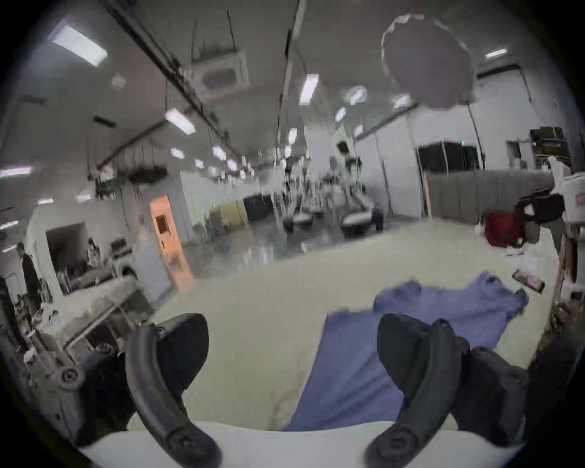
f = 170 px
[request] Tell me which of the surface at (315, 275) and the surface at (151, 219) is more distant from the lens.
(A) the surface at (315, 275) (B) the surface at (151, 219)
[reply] (B) the surface at (151, 219)
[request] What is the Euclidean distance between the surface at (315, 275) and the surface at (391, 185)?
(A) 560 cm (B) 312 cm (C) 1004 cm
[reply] (B) 312 cm
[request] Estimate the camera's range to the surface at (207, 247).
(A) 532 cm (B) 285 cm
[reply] (A) 532 cm
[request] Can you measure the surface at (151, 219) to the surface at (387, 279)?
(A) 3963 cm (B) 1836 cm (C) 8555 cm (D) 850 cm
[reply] (D) 850 cm
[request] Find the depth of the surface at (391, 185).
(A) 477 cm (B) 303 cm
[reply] (B) 303 cm
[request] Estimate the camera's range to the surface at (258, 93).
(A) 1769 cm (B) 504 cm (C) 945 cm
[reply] (B) 504 cm
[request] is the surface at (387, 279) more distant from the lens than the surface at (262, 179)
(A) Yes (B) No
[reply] (B) No
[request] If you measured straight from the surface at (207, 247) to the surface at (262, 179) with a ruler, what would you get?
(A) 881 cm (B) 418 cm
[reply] (B) 418 cm
